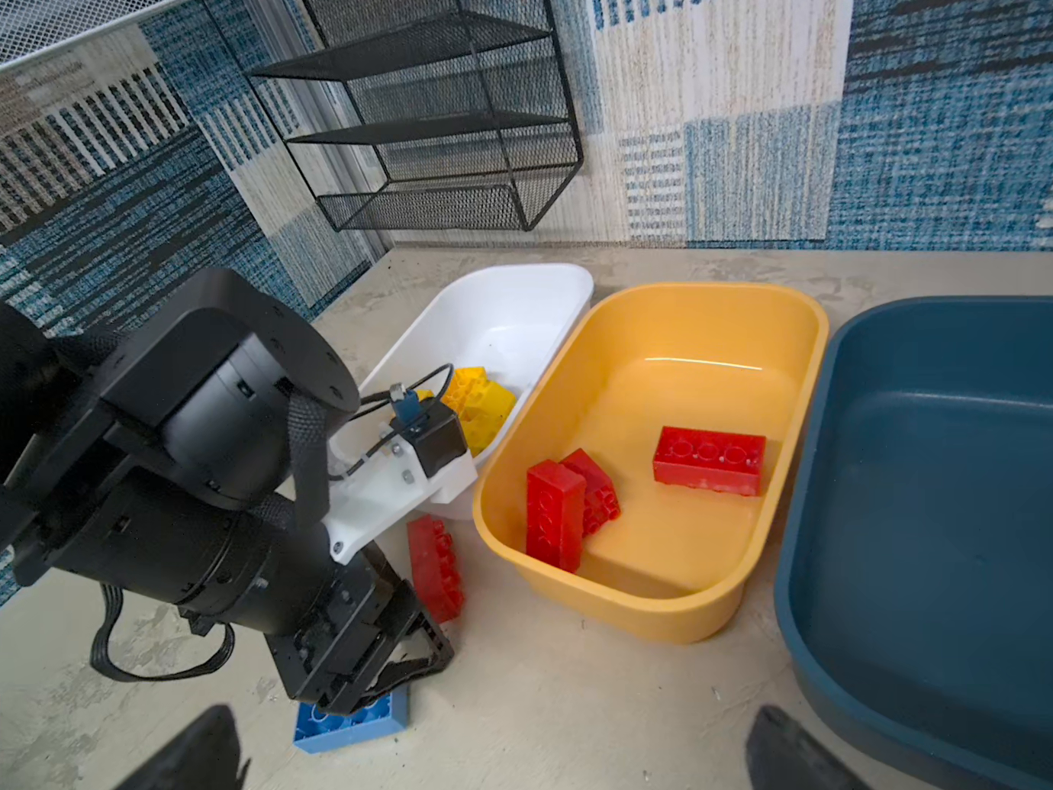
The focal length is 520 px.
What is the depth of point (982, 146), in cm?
38.7
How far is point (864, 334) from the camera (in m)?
0.310
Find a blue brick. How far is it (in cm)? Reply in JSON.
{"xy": [322, 733], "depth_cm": 31.0}
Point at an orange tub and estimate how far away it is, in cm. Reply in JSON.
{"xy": [683, 354], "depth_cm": 42.0}
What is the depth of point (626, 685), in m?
0.284
